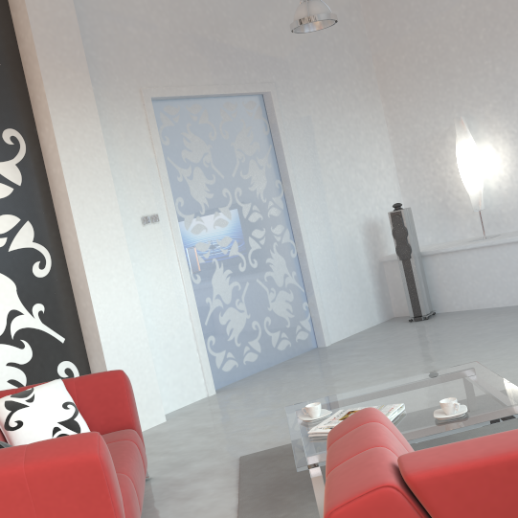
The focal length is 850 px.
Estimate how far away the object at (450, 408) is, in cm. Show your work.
Edge pixels: (433, 414), (467, 407)
Physical size ≈ 15.6 cm
Apparent size = √((467 - 433)² + (414 - 407)²) = 35 px
Distance = focal length × physical size / apparent size = 850 × 15.6 / 35 = 378.9 cm
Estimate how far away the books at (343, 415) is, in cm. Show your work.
Edge pixels: (309, 428), (405, 407)
Physical size ≈ 46.3 cm
Apparent size = √((405 - 309)² + (428 - 407)²) = 98 px
Distance = focal length × physical size / apparent size = 850 × 46.3 / 98 = 401.6 cm
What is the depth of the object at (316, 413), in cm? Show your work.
Edge pixels: (299, 420), (329, 409)
Physical size ≈ 16.1 cm
Apparent size = √((329 - 299)² + (420 - 409)²) = 32 px
Distance = focal length × physical size / apparent size = 850 × 16.1 / 32 = 427.7 cm
